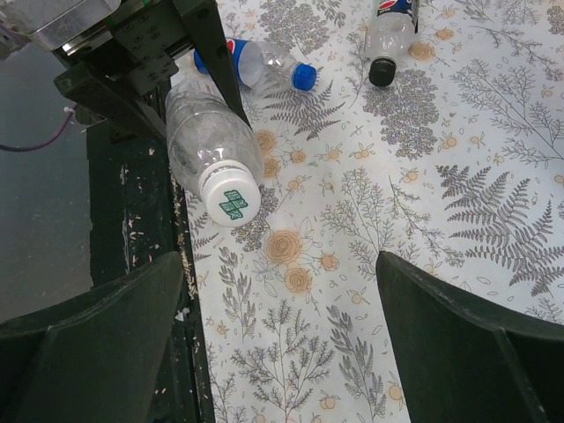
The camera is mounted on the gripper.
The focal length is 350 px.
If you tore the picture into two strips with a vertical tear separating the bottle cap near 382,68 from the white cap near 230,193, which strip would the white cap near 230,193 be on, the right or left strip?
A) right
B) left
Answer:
B)
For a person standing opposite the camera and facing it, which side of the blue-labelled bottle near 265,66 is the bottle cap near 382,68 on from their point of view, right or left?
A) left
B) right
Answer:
A)
